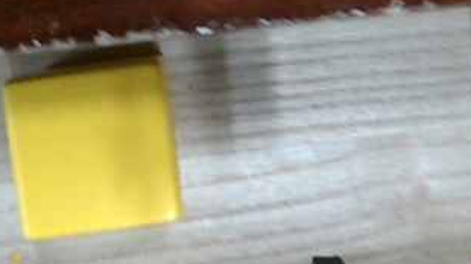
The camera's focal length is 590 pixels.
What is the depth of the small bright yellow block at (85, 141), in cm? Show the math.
True size ≈ 5.0 cm
Endpoints: (9, 152), (171, 130)
Size in the image = √((171 - 9)² + (152 - 130)²) = 163 px
Depth = focal length · true size / size in the image = 590 · 5.0 / 163 = 18.1 cm
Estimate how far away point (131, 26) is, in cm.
13.9
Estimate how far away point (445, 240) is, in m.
0.229
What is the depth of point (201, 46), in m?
0.227
